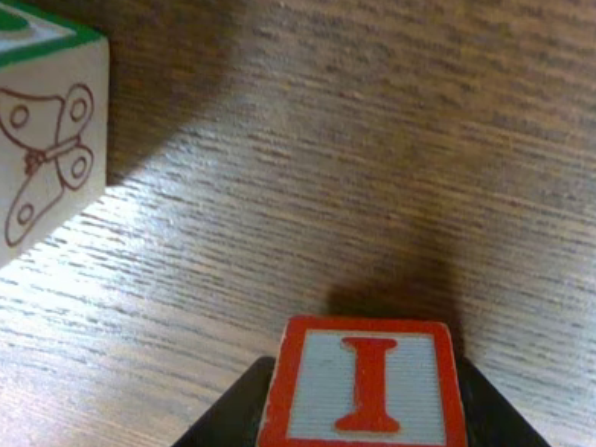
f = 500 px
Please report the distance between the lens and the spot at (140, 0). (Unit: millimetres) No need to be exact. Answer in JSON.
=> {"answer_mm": 77}
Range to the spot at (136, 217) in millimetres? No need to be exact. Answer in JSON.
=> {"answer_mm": 101}
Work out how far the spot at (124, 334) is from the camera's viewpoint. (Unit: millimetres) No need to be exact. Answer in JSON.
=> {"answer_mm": 121}
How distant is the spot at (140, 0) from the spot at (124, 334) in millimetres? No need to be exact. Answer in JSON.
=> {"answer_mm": 76}
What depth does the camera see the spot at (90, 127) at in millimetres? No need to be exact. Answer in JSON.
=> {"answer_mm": 86}
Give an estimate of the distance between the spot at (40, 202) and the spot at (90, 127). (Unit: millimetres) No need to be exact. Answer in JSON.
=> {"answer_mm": 15}
